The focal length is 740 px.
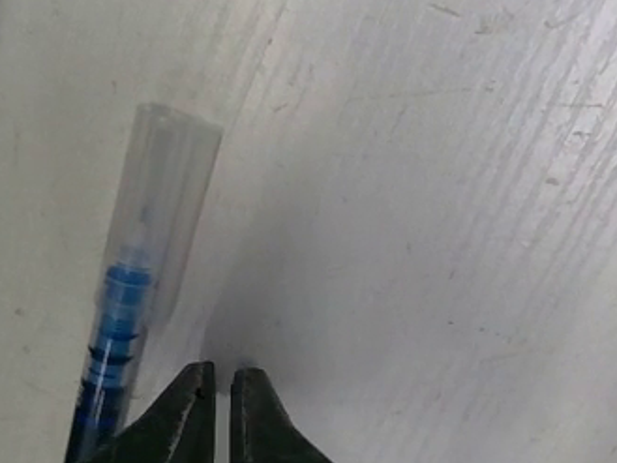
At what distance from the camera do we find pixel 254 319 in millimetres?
147

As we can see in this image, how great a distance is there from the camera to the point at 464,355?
14.6 cm

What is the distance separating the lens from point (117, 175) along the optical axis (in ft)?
0.465

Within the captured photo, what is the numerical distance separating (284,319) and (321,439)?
0.049 metres

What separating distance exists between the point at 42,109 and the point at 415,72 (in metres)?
0.070

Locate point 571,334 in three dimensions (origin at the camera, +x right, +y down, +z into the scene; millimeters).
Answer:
(50, 20, 143)

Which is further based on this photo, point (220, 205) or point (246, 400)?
point (220, 205)

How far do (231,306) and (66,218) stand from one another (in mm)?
37

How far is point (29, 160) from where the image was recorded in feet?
0.466

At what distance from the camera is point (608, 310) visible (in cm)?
14.1

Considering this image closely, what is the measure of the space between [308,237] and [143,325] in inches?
1.51

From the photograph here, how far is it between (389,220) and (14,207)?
74 mm

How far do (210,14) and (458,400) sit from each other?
0.088 m

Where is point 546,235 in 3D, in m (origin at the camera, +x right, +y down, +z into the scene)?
(0.043, 0.001, 0.138)

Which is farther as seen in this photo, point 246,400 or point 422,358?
point 422,358

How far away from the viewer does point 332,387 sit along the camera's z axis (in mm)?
149

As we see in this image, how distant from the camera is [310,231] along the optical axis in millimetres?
142

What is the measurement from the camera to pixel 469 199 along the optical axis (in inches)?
5.42

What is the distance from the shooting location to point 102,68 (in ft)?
0.448

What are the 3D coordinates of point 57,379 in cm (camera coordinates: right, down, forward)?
(-5.5, 3.2, 15.4)
